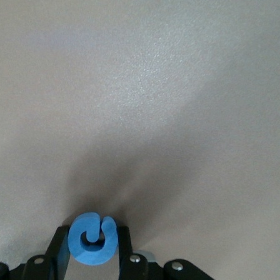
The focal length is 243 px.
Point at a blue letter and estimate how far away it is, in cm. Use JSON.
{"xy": [91, 240], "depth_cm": 14.9}
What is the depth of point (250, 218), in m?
0.151
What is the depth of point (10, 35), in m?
0.149
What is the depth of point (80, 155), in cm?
15.4
